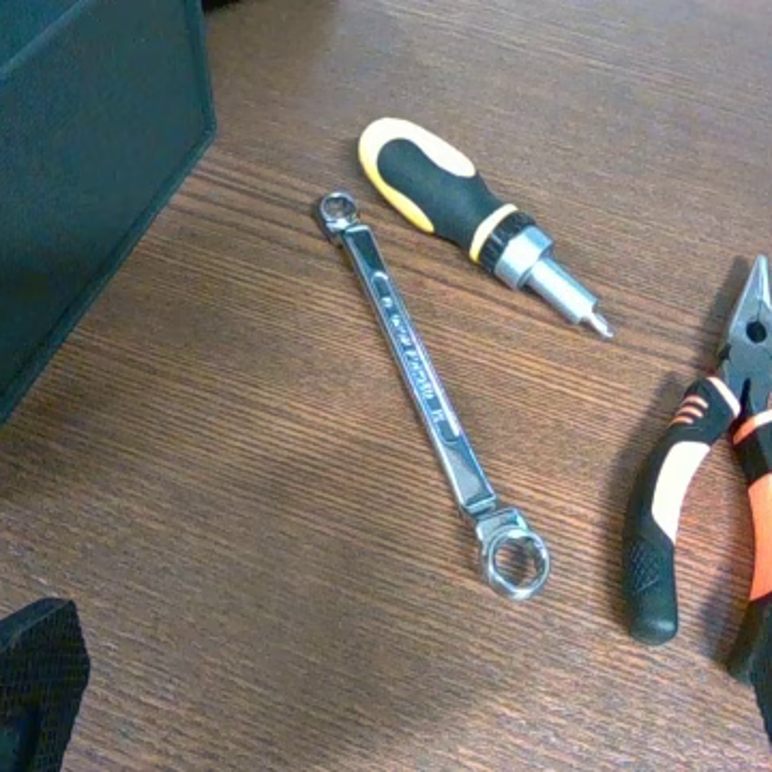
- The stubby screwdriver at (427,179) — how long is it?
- Around 11 cm long.
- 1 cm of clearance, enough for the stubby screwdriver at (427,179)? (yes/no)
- no
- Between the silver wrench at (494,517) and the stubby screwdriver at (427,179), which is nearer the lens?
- The silver wrench.
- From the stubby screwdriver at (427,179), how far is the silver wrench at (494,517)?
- Roughly 12 cm.
